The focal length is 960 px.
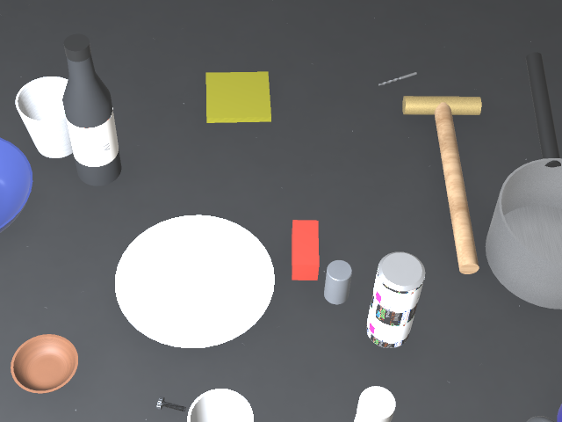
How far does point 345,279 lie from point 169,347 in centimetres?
22.7

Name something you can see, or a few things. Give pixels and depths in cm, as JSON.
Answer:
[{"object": "tile", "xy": [238, 97], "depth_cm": 139.1}, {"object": "block", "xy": [305, 250], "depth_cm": 119.8}]

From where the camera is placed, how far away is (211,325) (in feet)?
3.806

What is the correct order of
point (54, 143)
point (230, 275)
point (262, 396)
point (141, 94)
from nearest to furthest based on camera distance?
point (262, 396)
point (230, 275)
point (54, 143)
point (141, 94)

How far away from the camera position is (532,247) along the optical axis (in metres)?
1.250

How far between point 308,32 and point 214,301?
51.5 cm

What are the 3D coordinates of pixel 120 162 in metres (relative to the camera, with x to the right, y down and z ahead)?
(-0.219, -0.067, 1.308)

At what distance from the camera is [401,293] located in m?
1.055

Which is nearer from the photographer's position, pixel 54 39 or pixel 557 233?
pixel 557 233

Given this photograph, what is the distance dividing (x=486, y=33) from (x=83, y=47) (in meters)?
0.680

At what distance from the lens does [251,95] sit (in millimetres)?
1394

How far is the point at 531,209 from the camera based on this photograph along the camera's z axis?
128.9 centimetres

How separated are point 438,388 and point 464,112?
1.449ft

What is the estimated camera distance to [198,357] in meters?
1.140

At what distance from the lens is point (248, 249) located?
1.217 m

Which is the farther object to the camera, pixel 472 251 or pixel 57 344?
pixel 472 251

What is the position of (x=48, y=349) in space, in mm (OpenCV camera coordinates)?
(-274, 163, 1131)

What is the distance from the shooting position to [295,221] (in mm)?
1225
